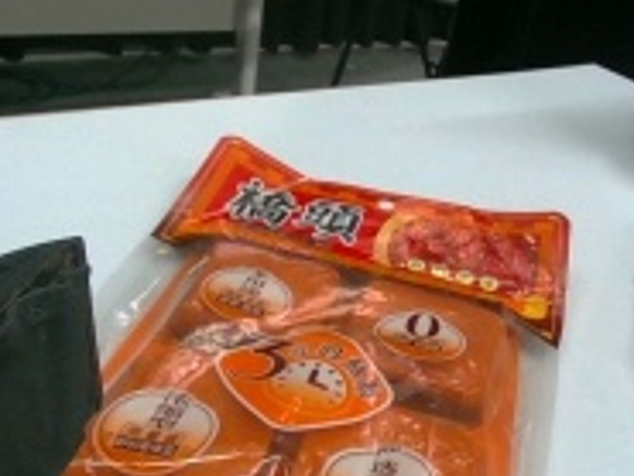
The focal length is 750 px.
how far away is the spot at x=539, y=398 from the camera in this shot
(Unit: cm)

It's about 28.2 cm away.

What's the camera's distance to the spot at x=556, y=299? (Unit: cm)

The depth is 33.4 cm.

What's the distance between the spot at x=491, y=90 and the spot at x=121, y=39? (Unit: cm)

Roughly 184.9 cm.

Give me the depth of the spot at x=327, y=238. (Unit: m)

I'd say 0.358 m.

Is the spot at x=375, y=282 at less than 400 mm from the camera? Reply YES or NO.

YES

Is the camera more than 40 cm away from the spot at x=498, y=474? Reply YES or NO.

NO

